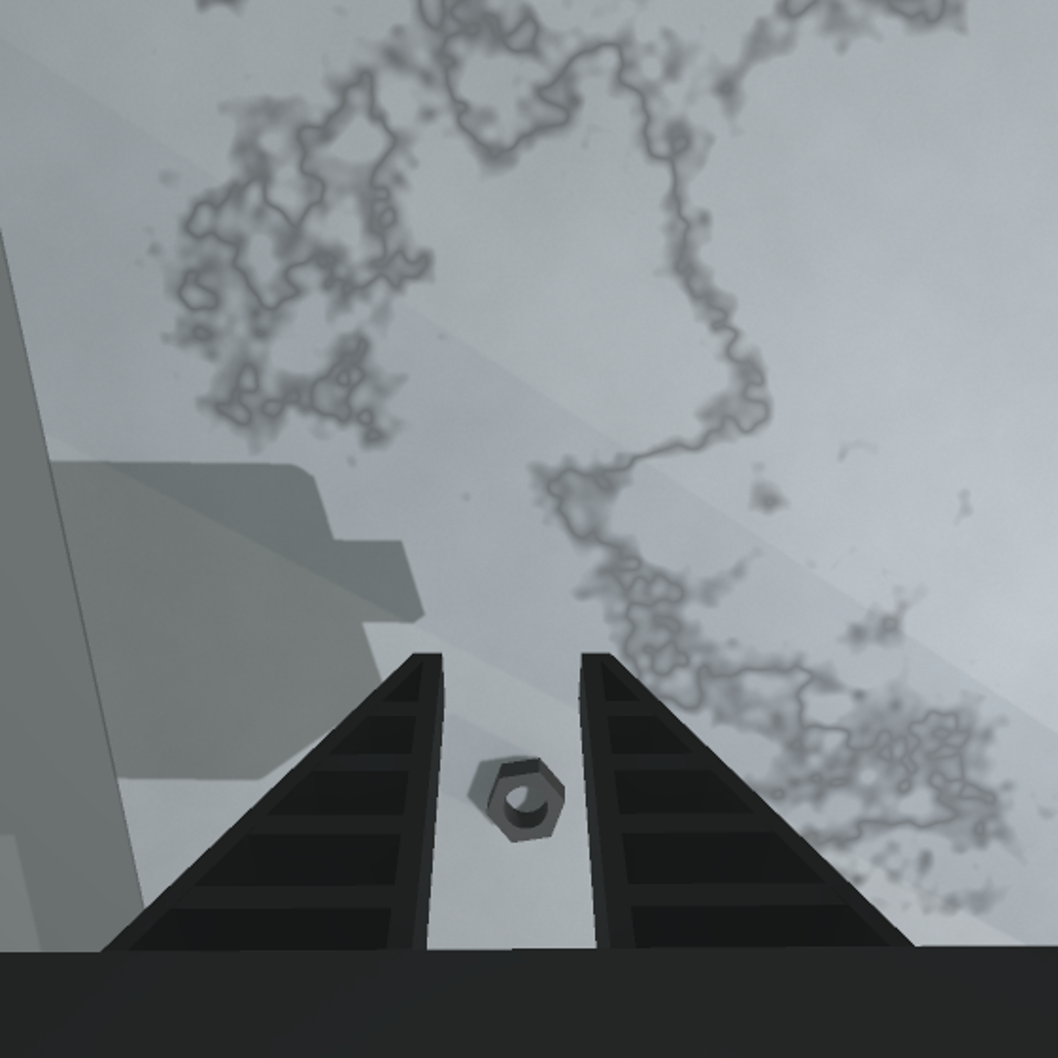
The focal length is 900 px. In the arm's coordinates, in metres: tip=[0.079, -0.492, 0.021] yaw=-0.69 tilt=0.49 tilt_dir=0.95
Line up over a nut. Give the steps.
Nut: at (531, 820)
Spot straight below the gripper: (526, 556)
Offset right in the picture ~ 0.002 m
Offset up in the picture ~ -0.075 m
Picture right, in the arm's axes = (cos(yaw), sin(yaw)) = (cos(-0.69), sin(-0.69)) = (0.771, -0.637)
Picture up, in the arm's axes = (-sin(yaw), cos(yaw)) = (0.637, 0.771)
Move = offset right * picture right + offset up * picture up = 0.002 * (0.771, -0.637) + (-0.075) * (0.637, 0.771) = (-0.046, -0.059) m
New position = tip + move = (0.079, -0.492) + (-0.046, -0.059) = (0.033, -0.551) m
Distance to move = sqrt((-0.046)**2 + (-0.059)**2) = 0.075 m
Lined up before moving (within 0.02 m)? 0.075 >= 0.02, so no
